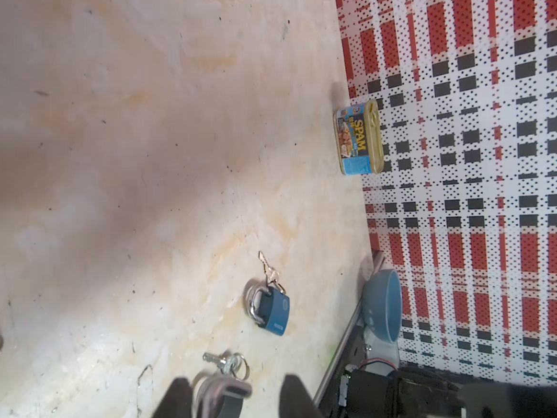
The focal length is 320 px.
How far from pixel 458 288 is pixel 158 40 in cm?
67.0

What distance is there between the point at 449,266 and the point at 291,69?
48.5 centimetres

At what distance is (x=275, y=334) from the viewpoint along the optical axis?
33.4 cm

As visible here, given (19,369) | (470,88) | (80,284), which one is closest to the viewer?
(19,369)

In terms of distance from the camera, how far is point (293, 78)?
39.3 cm

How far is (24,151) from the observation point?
0.466ft

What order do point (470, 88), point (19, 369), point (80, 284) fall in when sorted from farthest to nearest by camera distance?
point (470, 88) > point (80, 284) > point (19, 369)

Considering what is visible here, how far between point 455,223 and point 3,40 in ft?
2.204

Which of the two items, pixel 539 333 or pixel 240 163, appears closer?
pixel 240 163

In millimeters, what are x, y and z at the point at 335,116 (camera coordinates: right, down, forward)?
(81, -128, 497)

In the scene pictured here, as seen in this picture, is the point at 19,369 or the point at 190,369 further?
the point at 190,369

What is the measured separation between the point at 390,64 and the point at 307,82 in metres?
0.234

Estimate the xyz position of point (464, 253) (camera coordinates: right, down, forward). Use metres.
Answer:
(0.333, 0.076, 0.644)

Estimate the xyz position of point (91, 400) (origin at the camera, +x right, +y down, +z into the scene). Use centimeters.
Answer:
(-10.4, 9.9, 16.6)

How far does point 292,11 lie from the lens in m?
0.397

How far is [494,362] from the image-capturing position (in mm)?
695

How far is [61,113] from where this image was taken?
0.517 feet

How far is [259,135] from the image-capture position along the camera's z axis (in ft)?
1.062

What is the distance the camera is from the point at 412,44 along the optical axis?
0.563 metres

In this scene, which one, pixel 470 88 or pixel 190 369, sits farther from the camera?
pixel 470 88

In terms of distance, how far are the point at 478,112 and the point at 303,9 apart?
326 millimetres

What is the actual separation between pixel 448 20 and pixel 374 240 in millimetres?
380

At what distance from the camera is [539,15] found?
0.492 meters
